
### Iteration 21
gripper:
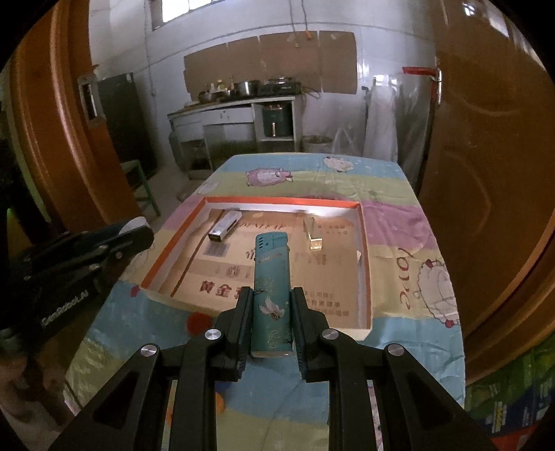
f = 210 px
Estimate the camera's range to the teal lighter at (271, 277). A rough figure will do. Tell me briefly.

Roughly 5 inches from the viewpoint.


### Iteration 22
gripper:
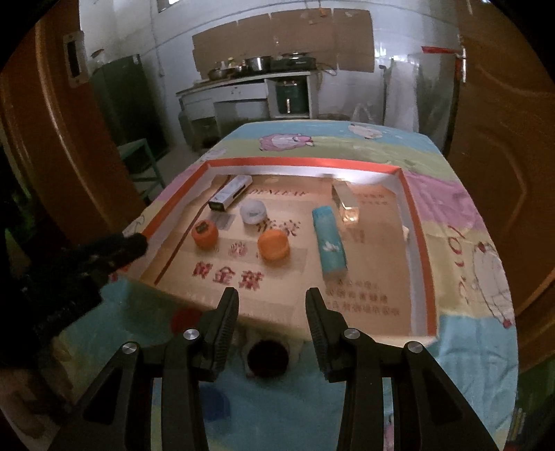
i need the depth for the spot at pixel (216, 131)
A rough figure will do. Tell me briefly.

Around 72 inches.

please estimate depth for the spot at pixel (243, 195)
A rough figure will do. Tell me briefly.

12 inches from the camera.


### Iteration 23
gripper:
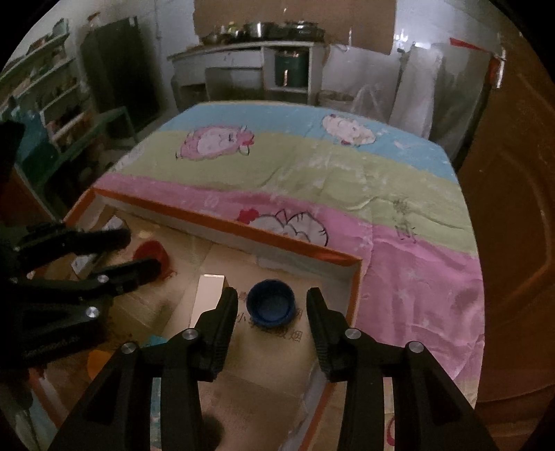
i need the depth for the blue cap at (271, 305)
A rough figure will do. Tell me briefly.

Around 5 inches.


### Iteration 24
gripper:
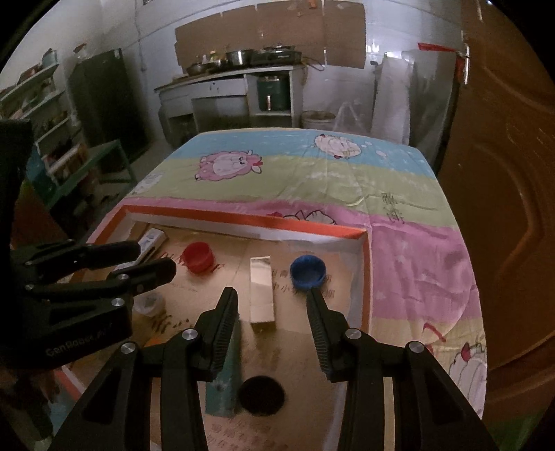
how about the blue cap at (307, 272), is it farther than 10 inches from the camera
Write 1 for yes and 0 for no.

0

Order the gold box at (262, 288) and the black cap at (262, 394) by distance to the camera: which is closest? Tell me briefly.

Going with the black cap.

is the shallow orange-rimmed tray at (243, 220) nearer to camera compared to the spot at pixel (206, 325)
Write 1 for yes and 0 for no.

0

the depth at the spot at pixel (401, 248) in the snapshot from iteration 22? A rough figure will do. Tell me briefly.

It's about 8 inches away.

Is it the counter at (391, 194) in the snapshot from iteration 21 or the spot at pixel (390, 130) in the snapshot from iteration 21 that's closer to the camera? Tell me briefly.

The closer one is the counter at (391, 194) in the snapshot from iteration 21.

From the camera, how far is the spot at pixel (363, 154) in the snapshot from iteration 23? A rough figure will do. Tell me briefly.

Estimated at 10 inches.

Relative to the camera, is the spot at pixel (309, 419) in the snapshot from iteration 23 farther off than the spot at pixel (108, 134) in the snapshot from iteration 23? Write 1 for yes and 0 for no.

0

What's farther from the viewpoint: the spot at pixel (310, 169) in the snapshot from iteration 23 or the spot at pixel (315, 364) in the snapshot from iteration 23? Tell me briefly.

Farther: the spot at pixel (310, 169) in the snapshot from iteration 23

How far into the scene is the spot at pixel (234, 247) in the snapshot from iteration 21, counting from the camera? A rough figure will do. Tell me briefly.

Somewhere near 13 inches.

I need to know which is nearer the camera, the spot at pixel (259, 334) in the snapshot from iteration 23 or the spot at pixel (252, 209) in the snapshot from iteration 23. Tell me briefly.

Looks like the spot at pixel (259, 334) in the snapshot from iteration 23.

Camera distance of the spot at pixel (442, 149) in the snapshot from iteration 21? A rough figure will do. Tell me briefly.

27 inches, roughly.

